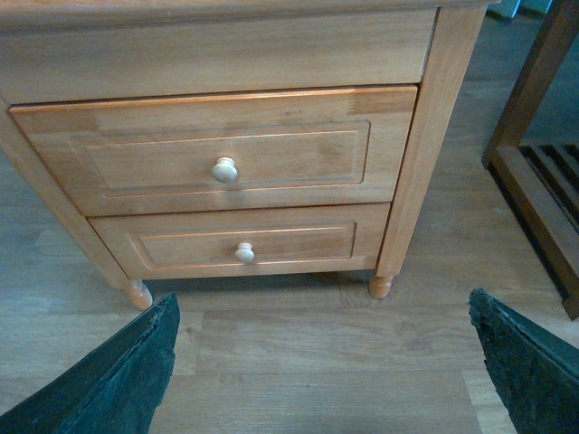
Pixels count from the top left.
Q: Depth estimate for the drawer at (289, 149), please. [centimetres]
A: About 36.2 centimeters.
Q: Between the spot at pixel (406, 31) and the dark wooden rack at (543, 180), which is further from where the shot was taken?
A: The dark wooden rack at (543, 180) is the more distant one.
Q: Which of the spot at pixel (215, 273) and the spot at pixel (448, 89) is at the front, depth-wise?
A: The spot at pixel (448, 89) is the nearer one.
